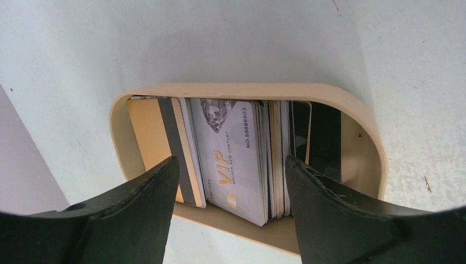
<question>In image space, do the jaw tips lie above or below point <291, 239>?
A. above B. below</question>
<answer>A.</answer>
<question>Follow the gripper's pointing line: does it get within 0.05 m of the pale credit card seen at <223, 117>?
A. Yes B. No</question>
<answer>A.</answer>
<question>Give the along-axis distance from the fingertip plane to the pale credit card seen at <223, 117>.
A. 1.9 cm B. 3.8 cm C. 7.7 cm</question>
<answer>A.</answer>
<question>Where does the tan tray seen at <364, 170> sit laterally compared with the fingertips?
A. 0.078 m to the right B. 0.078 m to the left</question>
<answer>A.</answer>
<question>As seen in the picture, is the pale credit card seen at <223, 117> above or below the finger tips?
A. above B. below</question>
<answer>A.</answer>
